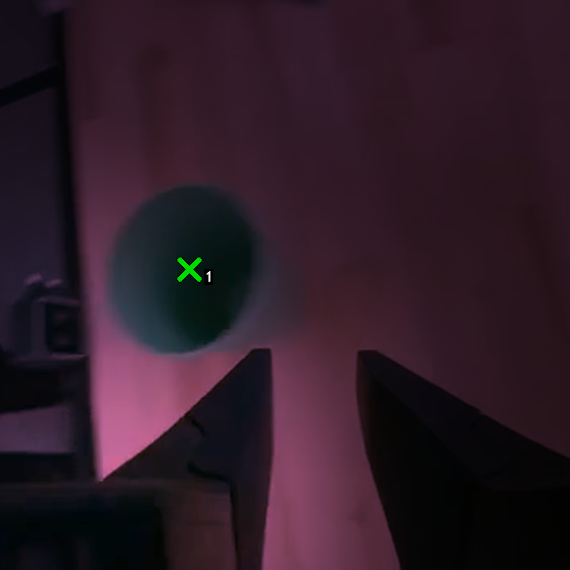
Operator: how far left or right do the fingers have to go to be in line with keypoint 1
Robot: left: 65 millimetres
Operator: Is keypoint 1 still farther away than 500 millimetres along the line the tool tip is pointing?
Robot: no
